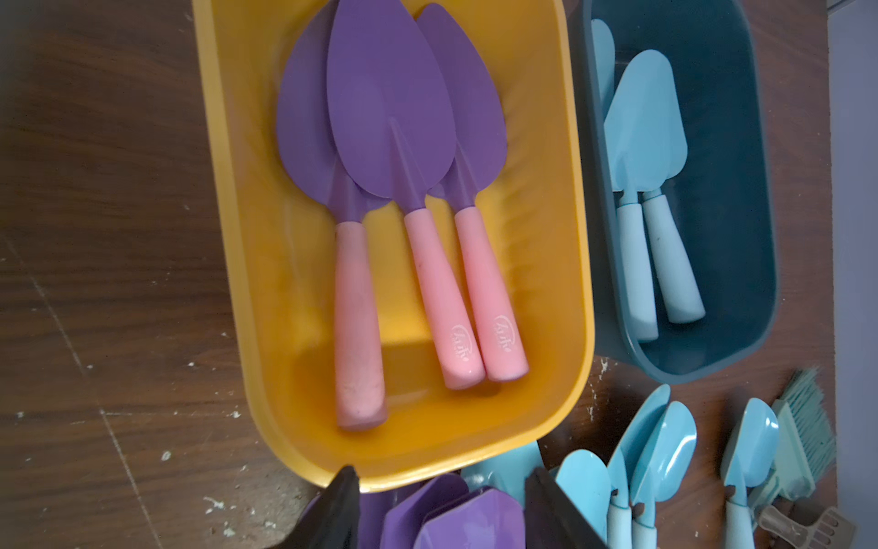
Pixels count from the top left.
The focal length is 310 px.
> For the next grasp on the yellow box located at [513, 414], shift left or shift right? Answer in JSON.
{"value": "right"}
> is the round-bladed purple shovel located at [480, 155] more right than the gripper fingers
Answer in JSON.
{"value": true}
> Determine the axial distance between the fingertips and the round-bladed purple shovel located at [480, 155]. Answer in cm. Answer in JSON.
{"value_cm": 14.5}
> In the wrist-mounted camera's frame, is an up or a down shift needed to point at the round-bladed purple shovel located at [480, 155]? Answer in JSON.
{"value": "up"}
